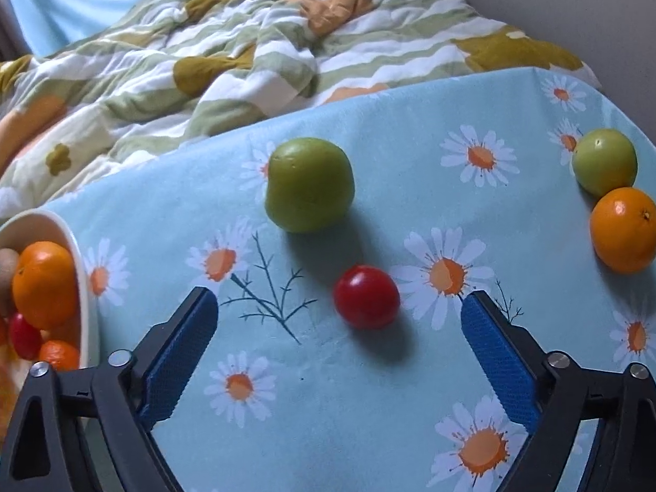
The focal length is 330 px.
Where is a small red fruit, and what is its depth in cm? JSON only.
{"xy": [366, 297], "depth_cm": 14.7}
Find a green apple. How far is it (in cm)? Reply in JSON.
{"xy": [309, 185], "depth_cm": 16.1}
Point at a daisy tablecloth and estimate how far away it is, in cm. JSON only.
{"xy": [344, 407], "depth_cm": 13.8}
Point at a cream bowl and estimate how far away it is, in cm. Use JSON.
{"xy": [80, 270], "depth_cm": 14.1}
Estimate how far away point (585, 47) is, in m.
0.569
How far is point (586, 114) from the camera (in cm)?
24.7
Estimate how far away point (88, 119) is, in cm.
48.5
